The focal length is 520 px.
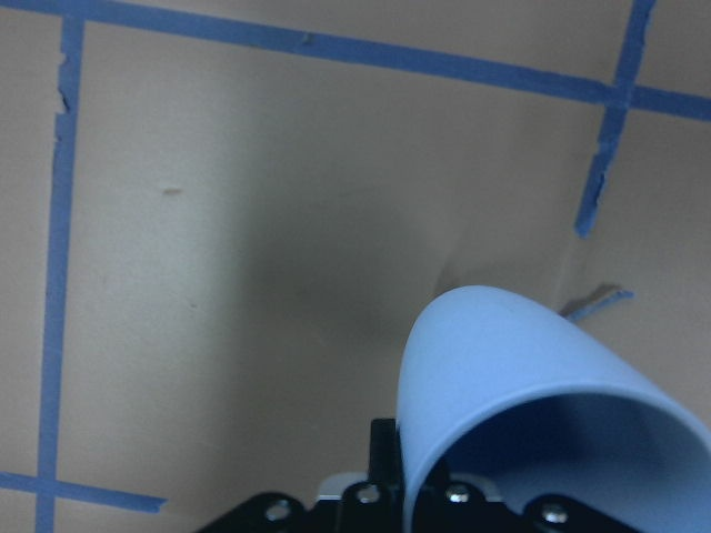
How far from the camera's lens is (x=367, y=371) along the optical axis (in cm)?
25.4

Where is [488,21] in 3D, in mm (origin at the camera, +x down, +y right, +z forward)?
(-106, 56, 221)

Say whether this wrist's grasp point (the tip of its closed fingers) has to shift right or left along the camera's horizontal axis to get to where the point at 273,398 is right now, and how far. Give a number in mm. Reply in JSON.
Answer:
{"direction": "left", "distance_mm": 55}

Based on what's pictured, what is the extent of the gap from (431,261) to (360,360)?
0.196 ft

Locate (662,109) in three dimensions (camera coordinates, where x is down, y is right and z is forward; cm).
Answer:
(-7.0, 13.4, 22.6)

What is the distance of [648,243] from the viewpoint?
238 mm

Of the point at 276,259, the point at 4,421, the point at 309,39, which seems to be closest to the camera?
the point at 309,39

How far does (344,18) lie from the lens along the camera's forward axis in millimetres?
222

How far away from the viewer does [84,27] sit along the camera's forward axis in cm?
22.5

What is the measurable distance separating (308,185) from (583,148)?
4.92 inches

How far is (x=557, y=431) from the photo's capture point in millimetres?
188

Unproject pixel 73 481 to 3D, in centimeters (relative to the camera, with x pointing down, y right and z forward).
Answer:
(11.2, -15.0, 27.0)

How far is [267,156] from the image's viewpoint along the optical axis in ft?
0.769

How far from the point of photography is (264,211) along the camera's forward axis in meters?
0.239

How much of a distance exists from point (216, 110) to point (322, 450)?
17.3cm

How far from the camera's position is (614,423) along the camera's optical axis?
0.167 meters

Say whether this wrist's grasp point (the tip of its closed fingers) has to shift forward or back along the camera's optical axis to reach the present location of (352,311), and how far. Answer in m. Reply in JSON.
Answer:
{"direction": "forward", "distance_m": 0.088}

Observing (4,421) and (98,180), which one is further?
(4,421)

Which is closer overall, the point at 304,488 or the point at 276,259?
the point at 276,259

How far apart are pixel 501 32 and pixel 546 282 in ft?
0.372

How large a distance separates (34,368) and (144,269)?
7.9 cm

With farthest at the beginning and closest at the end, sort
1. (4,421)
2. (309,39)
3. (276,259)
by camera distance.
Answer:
(4,421), (276,259), (309,39)

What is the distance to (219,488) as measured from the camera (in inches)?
10.59

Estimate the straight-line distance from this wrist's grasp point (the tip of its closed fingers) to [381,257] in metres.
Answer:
0.103

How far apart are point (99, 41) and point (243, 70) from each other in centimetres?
6.5

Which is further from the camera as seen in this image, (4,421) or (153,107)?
(4,421)

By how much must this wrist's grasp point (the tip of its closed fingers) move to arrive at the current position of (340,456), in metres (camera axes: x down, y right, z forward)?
(0.039, -0.022, 0.103)
